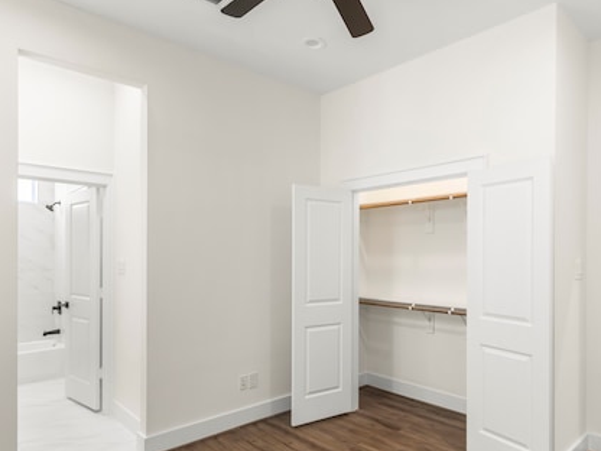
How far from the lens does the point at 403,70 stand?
3717mm

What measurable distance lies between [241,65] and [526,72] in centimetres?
222

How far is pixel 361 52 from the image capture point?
11.6ft

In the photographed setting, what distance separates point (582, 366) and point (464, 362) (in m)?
1.06

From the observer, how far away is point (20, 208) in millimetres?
5876

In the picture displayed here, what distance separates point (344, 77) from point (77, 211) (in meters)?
2.84

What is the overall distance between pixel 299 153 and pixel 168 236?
153 centimetres

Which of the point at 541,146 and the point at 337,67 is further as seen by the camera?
the point at 337,67

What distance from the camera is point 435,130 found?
3.43 metres

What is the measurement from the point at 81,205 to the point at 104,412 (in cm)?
192

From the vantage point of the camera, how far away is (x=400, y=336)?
14.5ft

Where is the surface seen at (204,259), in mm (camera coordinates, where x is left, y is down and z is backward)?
(750, 278, -3565)

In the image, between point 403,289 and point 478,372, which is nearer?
point 478,372

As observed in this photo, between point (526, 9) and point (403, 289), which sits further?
point (403, 289)

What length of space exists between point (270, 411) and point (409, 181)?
7.65 ft

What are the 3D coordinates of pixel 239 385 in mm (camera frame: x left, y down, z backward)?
(507, 1349, -3688)

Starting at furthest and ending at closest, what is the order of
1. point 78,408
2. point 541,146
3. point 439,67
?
point 78,408, point 439,67, point 541,146

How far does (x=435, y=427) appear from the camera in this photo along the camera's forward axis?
3511 millimetres

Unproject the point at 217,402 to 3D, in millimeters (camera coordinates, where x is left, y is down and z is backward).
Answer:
(661, 1434, -3543)

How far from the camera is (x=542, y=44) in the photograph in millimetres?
2781

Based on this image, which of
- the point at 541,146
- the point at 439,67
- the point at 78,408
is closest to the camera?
the point at 541,146

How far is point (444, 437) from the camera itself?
130 inches

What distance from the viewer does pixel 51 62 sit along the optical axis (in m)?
2.99
